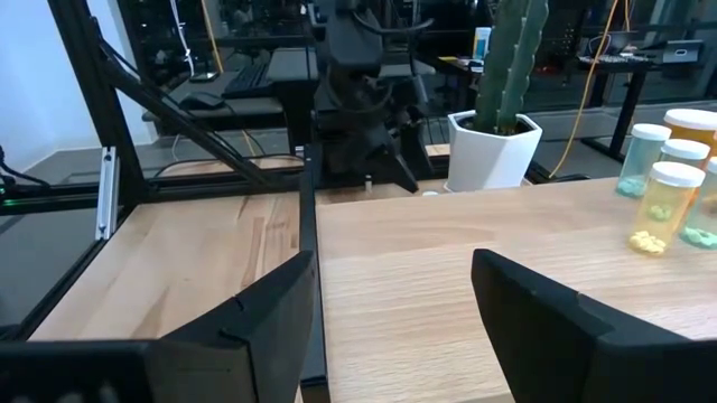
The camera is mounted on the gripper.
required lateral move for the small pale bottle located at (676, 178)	Right.
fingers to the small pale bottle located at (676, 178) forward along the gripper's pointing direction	12 cm.
